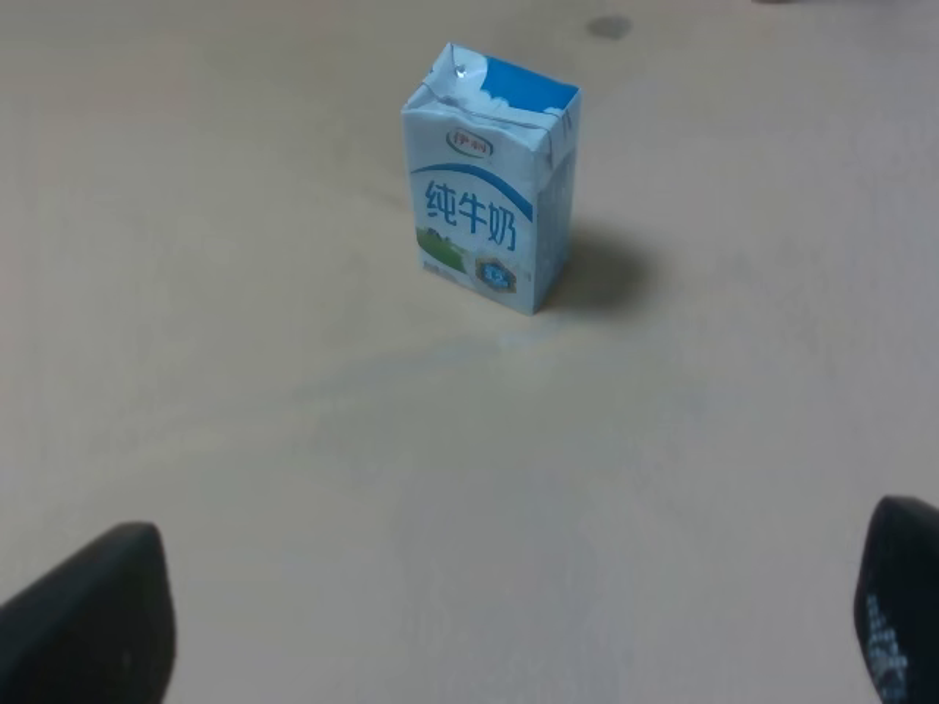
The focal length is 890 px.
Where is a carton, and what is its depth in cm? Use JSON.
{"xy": [490, 125], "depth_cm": 34.4}
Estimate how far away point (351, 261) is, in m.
0.444
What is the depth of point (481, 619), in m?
0.345
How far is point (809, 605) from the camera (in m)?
0.345
